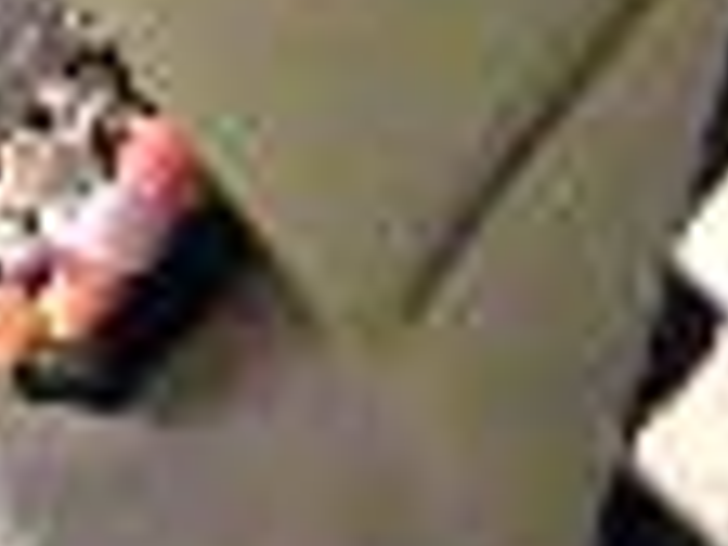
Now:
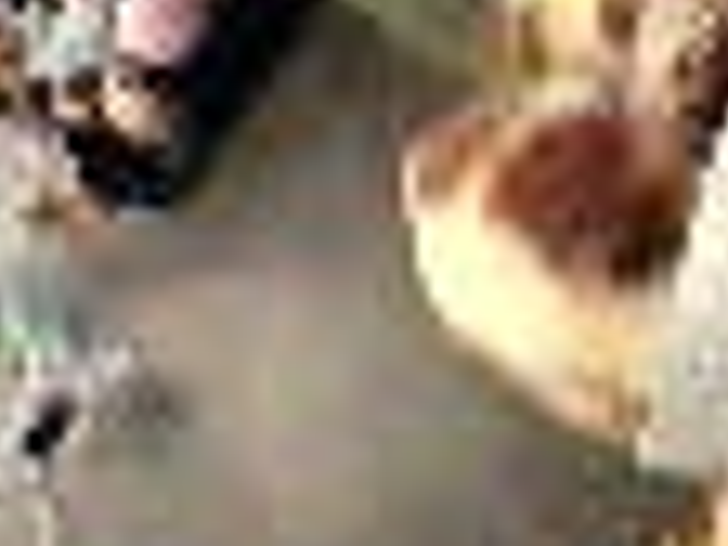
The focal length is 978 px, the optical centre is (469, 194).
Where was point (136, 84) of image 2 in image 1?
[81, 283]
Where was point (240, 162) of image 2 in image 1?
[174, 382]
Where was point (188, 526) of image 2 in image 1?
out of view
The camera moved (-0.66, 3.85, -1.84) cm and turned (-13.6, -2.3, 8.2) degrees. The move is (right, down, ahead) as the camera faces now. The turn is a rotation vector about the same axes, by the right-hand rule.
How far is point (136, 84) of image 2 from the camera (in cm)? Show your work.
Same point in image 1: (81, 283)
Lens distortion: too large to triangulate
Depth: about 111.5 cm
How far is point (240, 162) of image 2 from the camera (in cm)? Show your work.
Same point in image 1: (174, 382)
Lens distortion: too large to triangulate
Depth: about 127.4 cm
